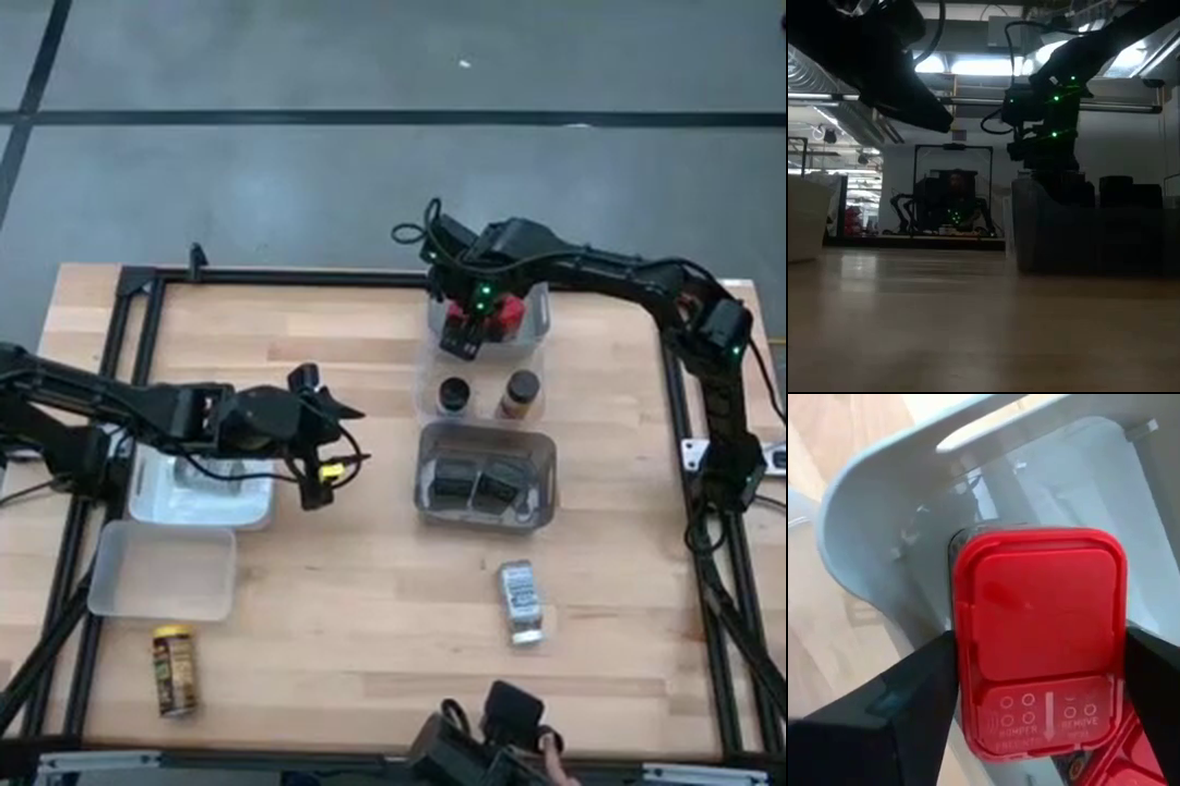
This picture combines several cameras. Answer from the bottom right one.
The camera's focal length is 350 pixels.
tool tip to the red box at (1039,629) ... 0.8 in.
